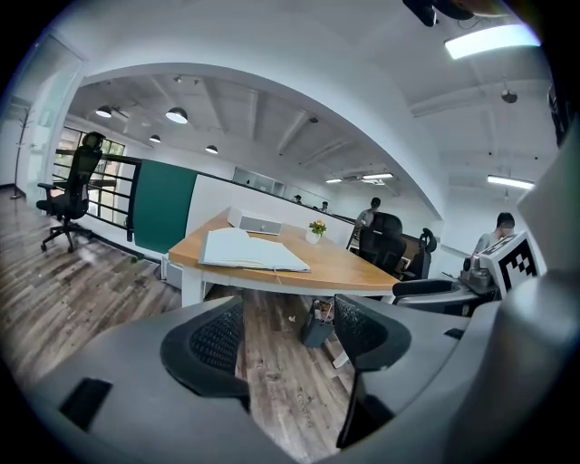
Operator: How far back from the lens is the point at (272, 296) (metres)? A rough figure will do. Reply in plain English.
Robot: From the viewpoint of this photo, the point at (272, 296) is 1.4 m away.
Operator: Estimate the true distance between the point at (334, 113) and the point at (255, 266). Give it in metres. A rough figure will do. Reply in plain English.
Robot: The 3D distance between the point at (334, 113) and the point at (255, 266) comes to 1.9 m.
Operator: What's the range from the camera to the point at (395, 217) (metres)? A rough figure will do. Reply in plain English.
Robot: In this image, the depth of the point at (395, 217) is roughly 1.0 m.
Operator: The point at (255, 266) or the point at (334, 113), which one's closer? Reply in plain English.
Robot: Comparing how far the point at (334, 113) and the point at (255, 266) are from the camera, the nearer is the point at (255, 266).
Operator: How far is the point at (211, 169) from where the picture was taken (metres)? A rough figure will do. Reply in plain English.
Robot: The point at (211, 169) is at a depth of 4.7 m.
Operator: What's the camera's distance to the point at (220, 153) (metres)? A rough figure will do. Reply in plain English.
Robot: The range from the camera to the point at (220, 153) is 4.7 m.
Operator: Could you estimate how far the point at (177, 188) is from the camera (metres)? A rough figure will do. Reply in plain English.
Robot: The distance between the lens and the point at (177, 188) is 1.0 m.
